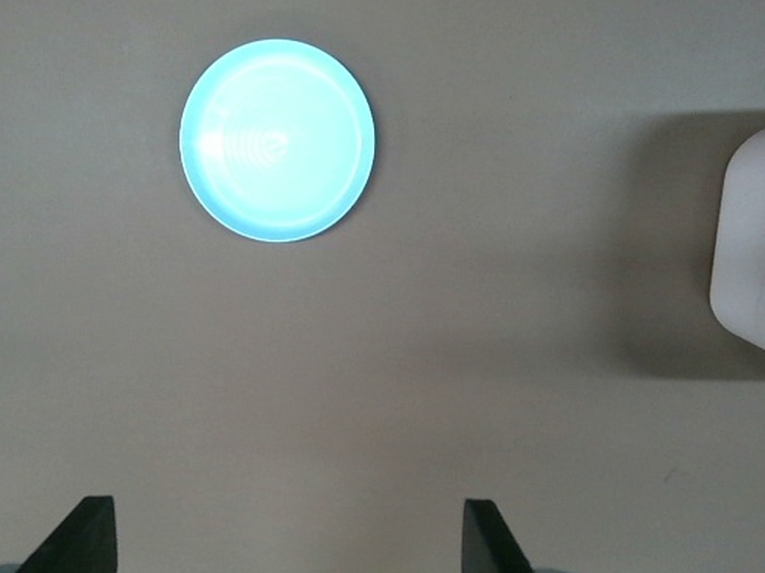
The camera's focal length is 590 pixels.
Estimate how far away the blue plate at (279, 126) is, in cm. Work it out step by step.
Physical span: about 18.5 cm
Opposite edges: (277, 40), (277, 240)
Apparent span = 240 - 40 = 200 px
Distance from the camera = focal length * physical span / apparent span = 590 * 18.5 / 200 = 54.6 cm
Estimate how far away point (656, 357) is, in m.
0.588
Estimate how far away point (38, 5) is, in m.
0.561
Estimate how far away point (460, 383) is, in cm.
60.7
